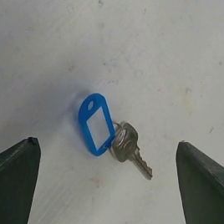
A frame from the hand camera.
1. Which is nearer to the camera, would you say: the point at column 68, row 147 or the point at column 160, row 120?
the point at column 68, row 147
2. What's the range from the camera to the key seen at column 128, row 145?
22.7 cm
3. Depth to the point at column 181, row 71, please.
25.3 cm
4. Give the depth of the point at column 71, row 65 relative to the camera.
19.5 cm
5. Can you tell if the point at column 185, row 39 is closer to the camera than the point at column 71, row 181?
no
